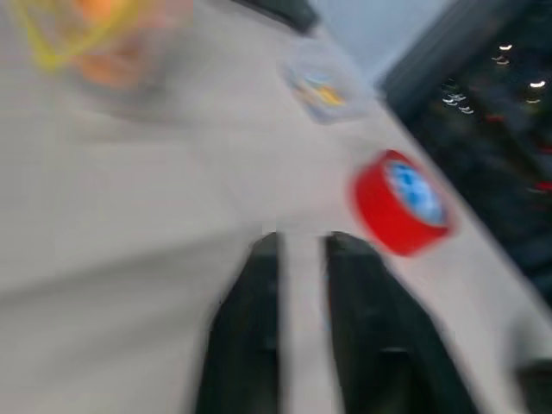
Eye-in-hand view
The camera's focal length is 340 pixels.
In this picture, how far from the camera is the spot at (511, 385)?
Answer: The depth is 32.2 centimeters.
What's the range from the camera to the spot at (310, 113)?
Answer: 40.5 centimeters from the camera.
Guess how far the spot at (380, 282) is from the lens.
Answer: 7.2 centimeters from the camera.
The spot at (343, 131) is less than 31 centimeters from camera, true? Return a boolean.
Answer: False
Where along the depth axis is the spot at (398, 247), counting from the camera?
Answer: About 33.2 centimeters.
